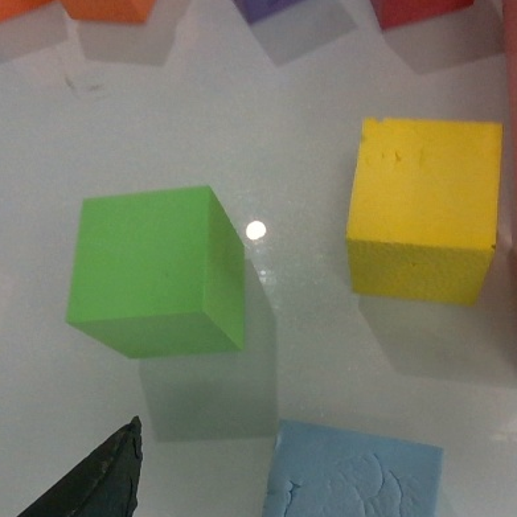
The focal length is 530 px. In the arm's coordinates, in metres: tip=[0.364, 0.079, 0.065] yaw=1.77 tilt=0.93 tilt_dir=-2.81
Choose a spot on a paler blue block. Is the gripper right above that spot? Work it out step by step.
Paler blue block: at (349, 512)
Spot straight below the gripper: (361, 478)
Gap right in the image ≈ -0.004 m
Gap up in the image ≈ -0.011 m
Image right, in the arm's axes = (cos(yaw), sin(yaw)) = (cos(1.77), sin(1.77)) = (-0.198, 0.980)
Image up, in the arm's axes = (-sin(yaw), cos(yaw)) = (-0.980, -0.198)
Move = gap right × image right + gap up × image up = -0.004 × (-0.198, 0.980) + (-0.011) × (-0.980, -0.198) = (0.012, -0.002) m
New position = tip + move = (0.364, 0.079) + (0.012, -0.002) = (0.376, 0.077) m
Distance to move = √(0.012² + (-0.002)²) = 0.012 m
Lined up (within 0.02 m)? 0.012 < 0.02, so yes
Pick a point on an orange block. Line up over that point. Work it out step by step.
Orange block: at (90, 9)
Spot straight below the gripper: (361, 478)
Gap right in the image ≈ -0.178 m
Gap up in the image ≈ 0.315 m
Image right, in the arm's axes = (cos(yaw), sin(yaw)) = (cos(1.77), sin(1.77)) = (-0.198, 0.980)
Image up, in the arm's axes = (-sin(yaw), cos(yaw)) = (-0.980, -0.198)
Move = gap right × image right + gap up × image up = -0.178 × (-0.198, 0.980) + 0.315 × (-0.980, -0.198) = (-0.273, -0.237) m
New position = tip + move = (0.364, 0.079) + (-0.273, -0.237) = (0.091, -0.158) m
Distance to move = √((-0.273)² + (-0.237)²) = 0.362 m
Already lined up (within 0.02 m)? 0.362 ≥ 0.02, so no
